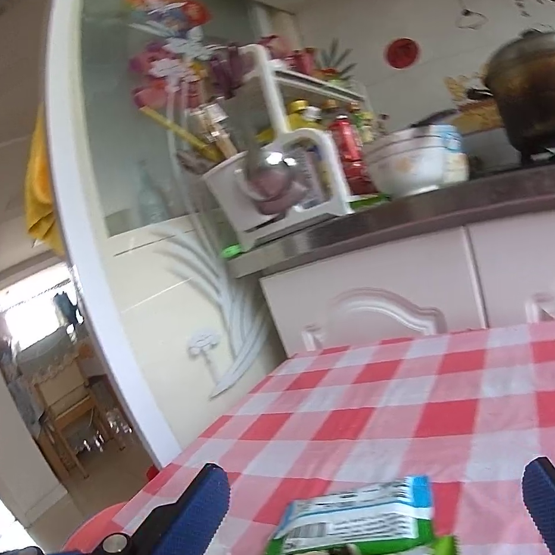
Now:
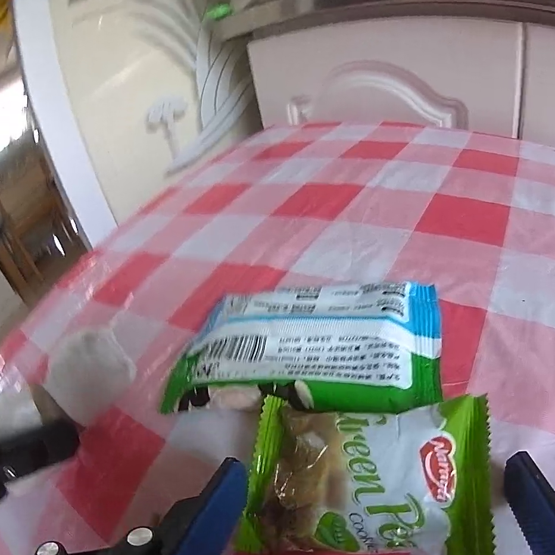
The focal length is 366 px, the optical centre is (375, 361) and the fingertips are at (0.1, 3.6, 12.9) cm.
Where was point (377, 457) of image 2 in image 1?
out of view
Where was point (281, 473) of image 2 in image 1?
out of view
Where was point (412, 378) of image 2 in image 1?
[416, 532]
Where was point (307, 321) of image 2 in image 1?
[350, 510]
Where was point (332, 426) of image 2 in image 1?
out of view
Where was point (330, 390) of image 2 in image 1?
[368, 546]
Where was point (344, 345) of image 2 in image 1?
[374, 521]
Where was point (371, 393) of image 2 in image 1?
[392, 543]
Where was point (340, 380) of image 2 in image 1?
[374, 539]
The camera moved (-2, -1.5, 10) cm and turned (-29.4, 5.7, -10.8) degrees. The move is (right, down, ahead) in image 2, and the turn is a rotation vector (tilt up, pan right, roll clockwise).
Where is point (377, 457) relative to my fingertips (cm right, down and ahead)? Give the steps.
Same point in image 1: out of view, so can't triangulate
Depth by eye ~ 10.4 cm
Right of the camera = (x - centre x) * depth / focal length = (377 - 375) * 10.4 / 366 = 0.1 cm
Down from the camera = (y - centre y) * depth / focal length = (457 - 361) * 10.4 / 366 = 2.7 cm
From the fingertips = (right, down, depth) - fingertips = (0.1, 2.7, 10.4) - (0.1, 3.6, 12.9) = (0.0, -0.9, -2.5) cm
Between the fingers? maybe
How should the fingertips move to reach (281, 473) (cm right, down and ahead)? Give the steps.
Same point in image 1: out of view, so can't triangulate
Depth by eye ~ 11.0 cm
Right of the camera ~ -3.0 cm
Down from the camera ~ 3.6 cm
From the fingertips = (right, down, depth) - fingertips = (-3.0, 3.6, 11.0) - (0.1, 3.6, 12.9) = (-3.1, 0.0, -1.9) cm
Between the fingers? maybe
